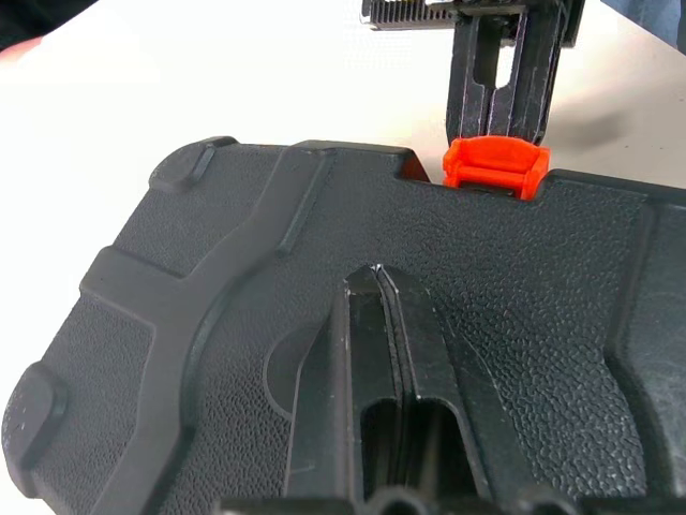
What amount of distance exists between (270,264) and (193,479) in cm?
6.8

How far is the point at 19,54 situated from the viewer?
0.37 metres

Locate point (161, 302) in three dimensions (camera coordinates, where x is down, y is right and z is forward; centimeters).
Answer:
(1.5, -6.5, 15.2)

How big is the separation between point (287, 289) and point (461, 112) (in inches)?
3.09

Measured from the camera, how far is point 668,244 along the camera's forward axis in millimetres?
104

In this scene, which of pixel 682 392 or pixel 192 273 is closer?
pixel 682 392

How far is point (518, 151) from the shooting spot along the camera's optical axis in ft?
0.40

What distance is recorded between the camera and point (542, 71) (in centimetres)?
12.0

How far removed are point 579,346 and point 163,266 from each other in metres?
0.14

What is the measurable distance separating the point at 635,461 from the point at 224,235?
136 mm

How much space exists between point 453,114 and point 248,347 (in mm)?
98

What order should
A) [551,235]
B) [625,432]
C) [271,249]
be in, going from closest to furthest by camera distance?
[625,432] → [551,235] → [271,249]

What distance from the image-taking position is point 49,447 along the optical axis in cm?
14.8

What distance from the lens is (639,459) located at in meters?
0.09

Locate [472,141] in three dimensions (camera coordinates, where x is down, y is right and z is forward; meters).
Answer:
(-0.035, 0.039, 0.126)

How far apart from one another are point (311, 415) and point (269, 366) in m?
0.07

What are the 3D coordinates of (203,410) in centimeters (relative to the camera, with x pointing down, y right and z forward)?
(4.6, -4.3, 12.9)

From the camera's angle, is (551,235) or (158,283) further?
(158,283)

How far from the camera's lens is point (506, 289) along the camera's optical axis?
11.3cm

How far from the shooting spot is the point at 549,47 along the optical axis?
11.8cm

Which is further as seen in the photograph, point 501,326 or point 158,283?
point 158,283

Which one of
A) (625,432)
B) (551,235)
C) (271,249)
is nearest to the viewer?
(625,432)

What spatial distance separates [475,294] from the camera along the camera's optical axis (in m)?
0.12
